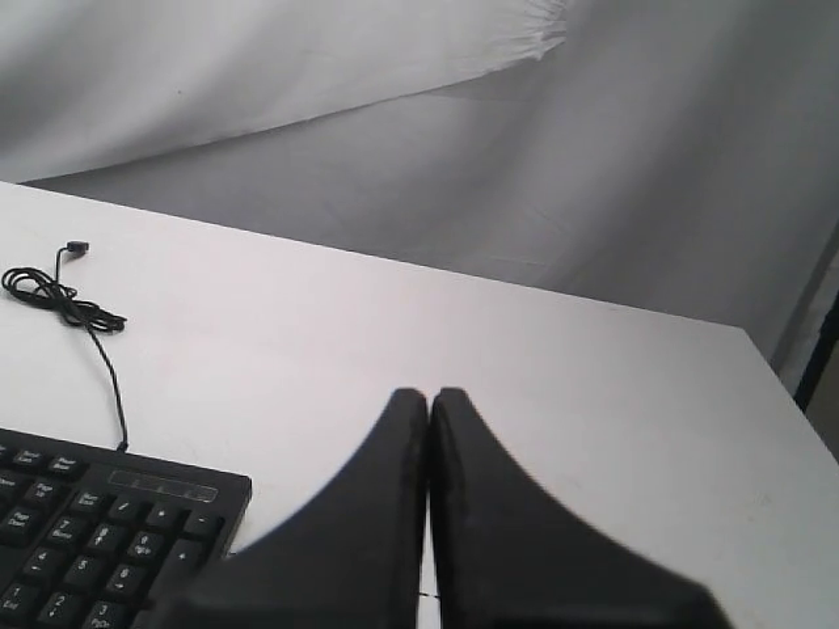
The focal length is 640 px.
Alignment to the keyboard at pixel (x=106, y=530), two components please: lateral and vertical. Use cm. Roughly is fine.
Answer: Left 15 centimetres; down 14 centimetres.
